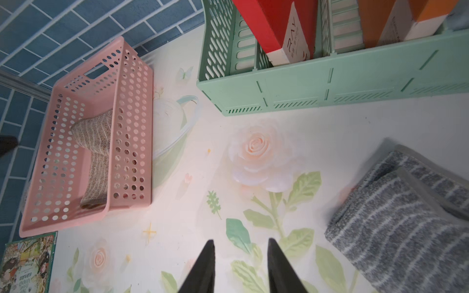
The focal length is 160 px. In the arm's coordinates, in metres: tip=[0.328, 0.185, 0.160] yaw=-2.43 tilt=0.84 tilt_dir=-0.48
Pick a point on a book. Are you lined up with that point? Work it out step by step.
Book: pixel (281, 21)
Where the gripper would land if it went straight down: (278, 221)
Gap right in the picture ≈ 0.034 m
Gap up in the picture ≈ 0.185 m
Picture right, in the arm's axes = (cos(yaw), sin(yaw)) = (cos(-2.43), sin(-2.43)) = (-0.757, -0.653)
Picture up, in the arm's axes = (-sin(yaw), cos(yaw)) = (0.653, -0.757)
Move = gap right × picture right + gap up × picture up = 0.034 × (-0.757, -0.653) + 0.185 × (0.653, -0.757) = (0.095, -0.162) m
Goal = tip + move = (0.328, 0.185) + (0.095, -0.162) = (0.423, 0.023) m
Length of the move = √(0.095² + (-0.162)²) = 0.188 m
Lined up (within 0.02 m)? 0.188 ≥ 0.02, so no
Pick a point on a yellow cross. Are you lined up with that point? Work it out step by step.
Yellow cross: pixel (149, 231)
Where the gripper would land if it went straight down: (278, 221)
Gap right in the picture ≈ -0.237 m
Gap up in the picture ≈ -0.024 m
Picture right, in the arm's axes = (cos(yaw), sin(yaw)) = (cos(-2.43), sin(-2.43)) = (-0.757, -0.653)
Picture up, in the arm's axes = (-sin(yaw), cos(yaw)) = (0.653, -0.757)
Move = gap right × picture right + gap up × picture up = -0.237 × (-0.757, -0.653) + (-0.024) × (0.653, -0.757) = (0.164, 0.173) m
Goal = tip + move = (0.328, 0.185) + (0.164, 0.173) = (0.492, 0.358) m
Length of the move = √(0.164² + 0.173²) = 0.238 m
Lined up (within 0.02 m)? 0.238 ≥ 0.02, so no
